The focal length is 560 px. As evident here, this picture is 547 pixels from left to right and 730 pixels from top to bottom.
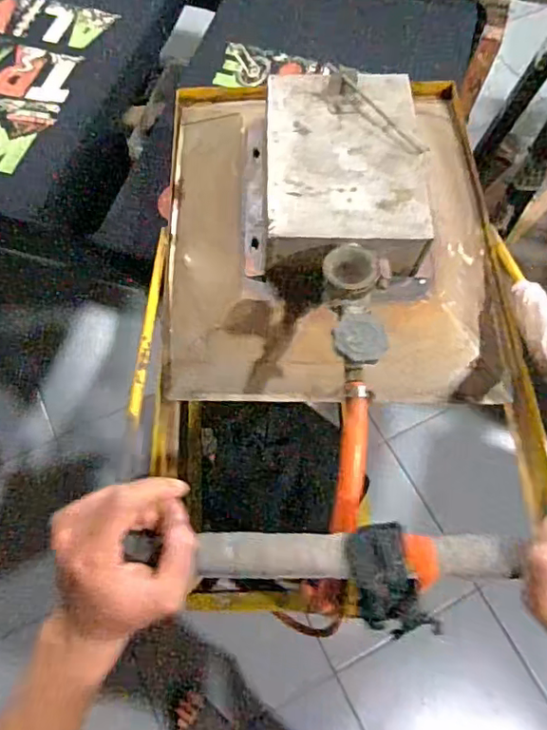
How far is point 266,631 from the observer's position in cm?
135.1

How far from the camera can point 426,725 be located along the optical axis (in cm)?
133.2

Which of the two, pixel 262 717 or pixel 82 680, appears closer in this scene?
pixel 82 680

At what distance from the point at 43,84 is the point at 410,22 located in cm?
63.0

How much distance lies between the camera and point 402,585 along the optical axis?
389 millimetres

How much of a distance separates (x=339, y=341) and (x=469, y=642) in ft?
3.812

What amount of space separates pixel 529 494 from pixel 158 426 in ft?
1.182

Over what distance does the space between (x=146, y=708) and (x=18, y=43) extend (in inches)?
51.43

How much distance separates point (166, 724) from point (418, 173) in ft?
4.066

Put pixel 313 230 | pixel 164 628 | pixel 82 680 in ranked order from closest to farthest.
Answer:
pixel 82 680 < pixel 313 230 < pixel 164 628

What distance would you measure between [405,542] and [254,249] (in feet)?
1.029

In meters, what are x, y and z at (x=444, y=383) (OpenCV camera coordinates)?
(0.171, 0.016, 0.595)

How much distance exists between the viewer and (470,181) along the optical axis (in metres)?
0.695

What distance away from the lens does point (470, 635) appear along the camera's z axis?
4.417 feet

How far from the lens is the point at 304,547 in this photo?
1.255ft

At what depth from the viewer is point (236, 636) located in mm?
1336

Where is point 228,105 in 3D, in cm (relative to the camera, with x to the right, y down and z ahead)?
(-5.5, -31.6, 66.3)

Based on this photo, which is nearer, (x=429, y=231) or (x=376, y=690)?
(x=429, y=231)

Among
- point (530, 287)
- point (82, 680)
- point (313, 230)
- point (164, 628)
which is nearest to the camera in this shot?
point (82, 680)

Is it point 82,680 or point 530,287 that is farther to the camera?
point 530,287

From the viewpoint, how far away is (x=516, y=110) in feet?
4.549

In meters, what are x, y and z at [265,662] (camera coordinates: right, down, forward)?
(-0.024, 0.671, 1.343)

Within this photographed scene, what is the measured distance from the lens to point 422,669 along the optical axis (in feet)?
4.452
